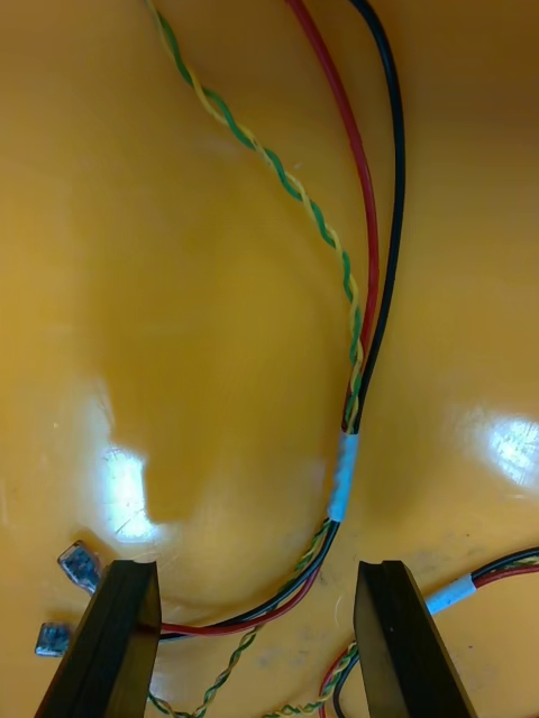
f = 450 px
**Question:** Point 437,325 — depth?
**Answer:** 97 mm

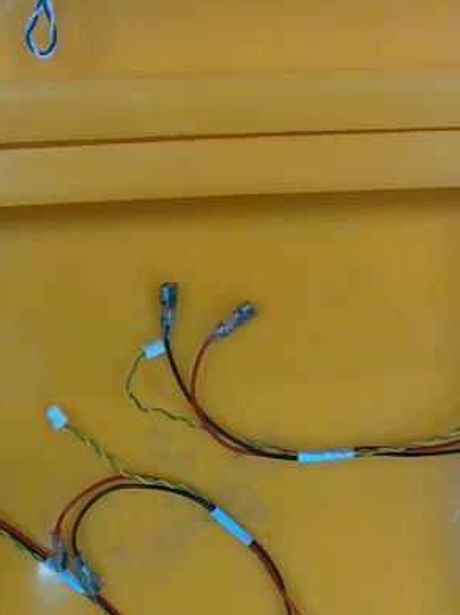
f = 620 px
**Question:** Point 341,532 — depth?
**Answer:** 275 mm

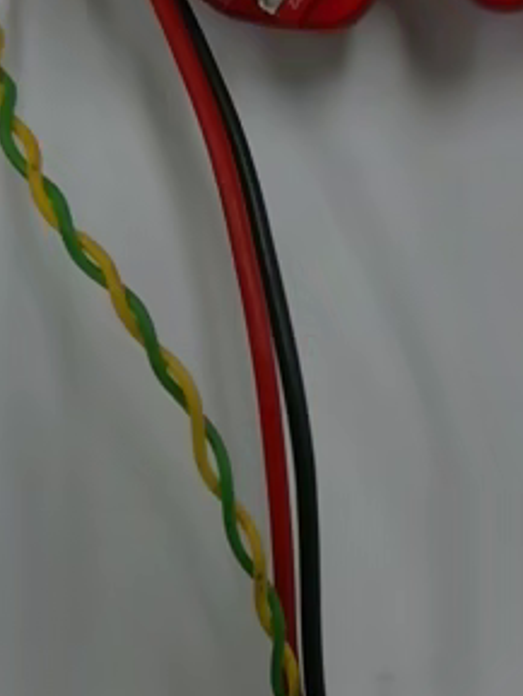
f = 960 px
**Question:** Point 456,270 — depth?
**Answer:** 100 mm

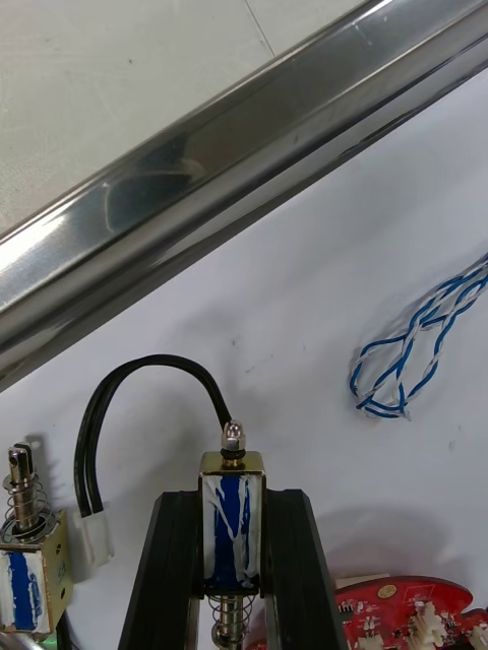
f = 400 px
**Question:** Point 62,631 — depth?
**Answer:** 125 mm

